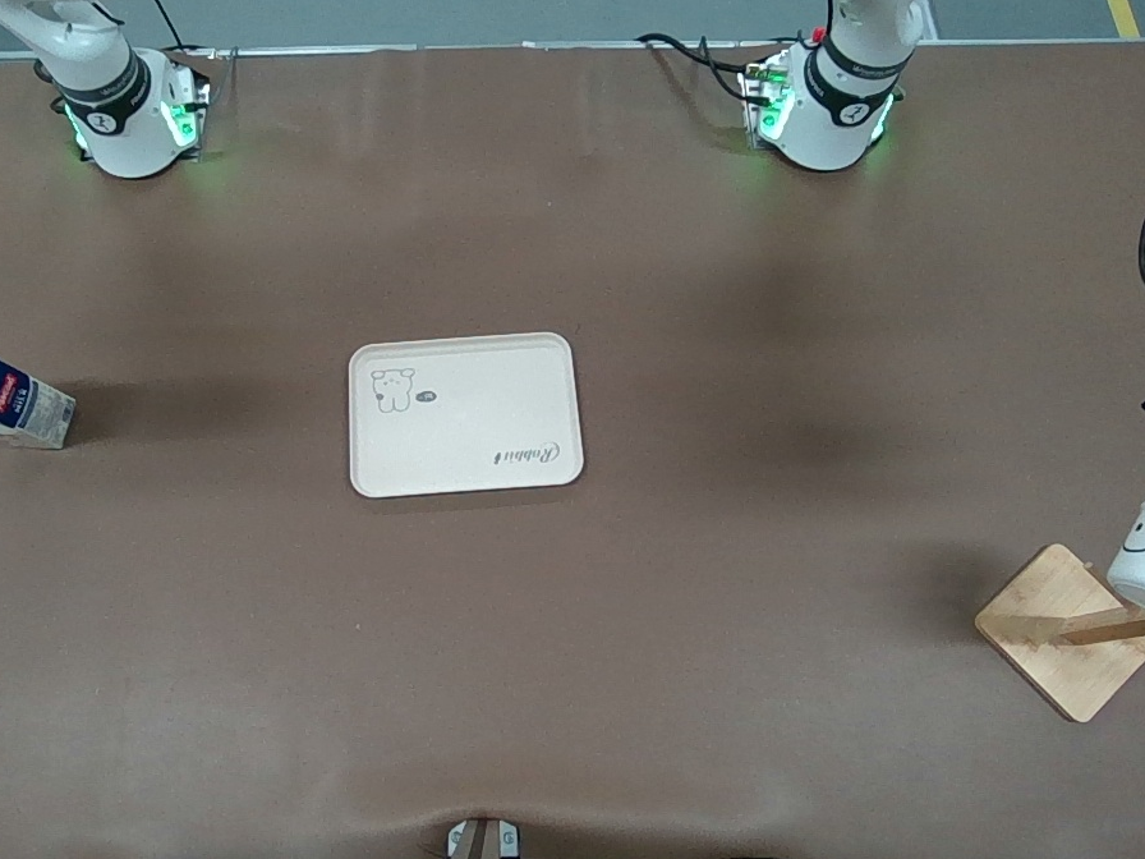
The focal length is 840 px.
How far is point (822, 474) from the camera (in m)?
1.094
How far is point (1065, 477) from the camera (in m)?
1.095
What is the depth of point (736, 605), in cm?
103.9
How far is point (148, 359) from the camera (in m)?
1.180
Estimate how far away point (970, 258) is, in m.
1.205
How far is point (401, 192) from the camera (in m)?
1.258
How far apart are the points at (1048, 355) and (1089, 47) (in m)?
0.580
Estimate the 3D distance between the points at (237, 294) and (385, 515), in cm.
39.9
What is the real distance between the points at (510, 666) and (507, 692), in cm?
3.0
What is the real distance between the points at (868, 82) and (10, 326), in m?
1.224
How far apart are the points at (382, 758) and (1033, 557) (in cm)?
83.8
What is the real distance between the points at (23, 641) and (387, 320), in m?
0.621
